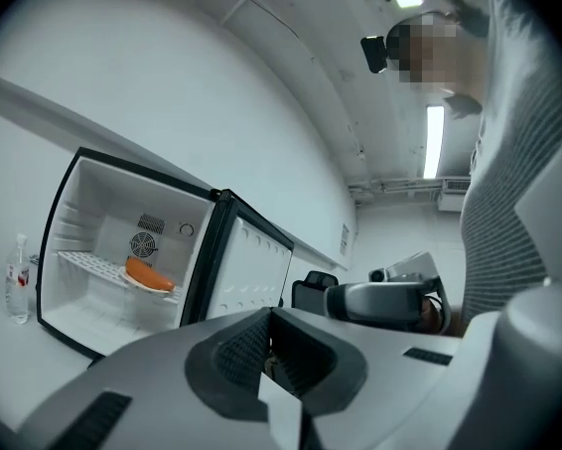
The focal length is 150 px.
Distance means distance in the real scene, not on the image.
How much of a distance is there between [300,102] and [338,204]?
148.5 centimetres

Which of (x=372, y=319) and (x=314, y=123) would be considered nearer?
(x=372, y=319)

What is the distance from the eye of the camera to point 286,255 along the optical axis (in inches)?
22.53

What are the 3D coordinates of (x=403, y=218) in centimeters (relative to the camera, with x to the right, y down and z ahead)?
(233.2, -15.5, 246.0)

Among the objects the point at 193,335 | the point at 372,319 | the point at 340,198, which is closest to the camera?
the point at 193,335

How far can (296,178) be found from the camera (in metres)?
1.473

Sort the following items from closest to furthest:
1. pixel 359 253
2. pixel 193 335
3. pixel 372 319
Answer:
1. pixel 193 335
2. pixel 372 319
3. pixel 359 253

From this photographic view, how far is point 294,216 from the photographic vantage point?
1.434 m

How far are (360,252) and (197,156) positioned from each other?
2986mm

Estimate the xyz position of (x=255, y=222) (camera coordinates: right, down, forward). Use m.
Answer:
(-0.061, -0.007, 0.359)

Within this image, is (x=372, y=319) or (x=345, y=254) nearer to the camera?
(x=372, y=319)

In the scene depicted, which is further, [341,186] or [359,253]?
[359,253]

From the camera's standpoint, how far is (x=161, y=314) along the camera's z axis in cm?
35.0

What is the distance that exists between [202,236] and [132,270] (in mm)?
218

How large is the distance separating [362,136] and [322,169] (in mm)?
767

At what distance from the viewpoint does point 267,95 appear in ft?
3.908

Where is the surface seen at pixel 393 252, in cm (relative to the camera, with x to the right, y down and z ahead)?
(203.4, 47.5, 236.1)

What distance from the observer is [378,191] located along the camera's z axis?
2588 mm

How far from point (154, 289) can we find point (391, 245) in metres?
3.180

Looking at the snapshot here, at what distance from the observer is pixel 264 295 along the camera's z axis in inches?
17.18

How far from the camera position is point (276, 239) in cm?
48.2

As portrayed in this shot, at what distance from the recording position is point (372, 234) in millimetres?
2725

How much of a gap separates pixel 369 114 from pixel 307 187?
4.092 feet
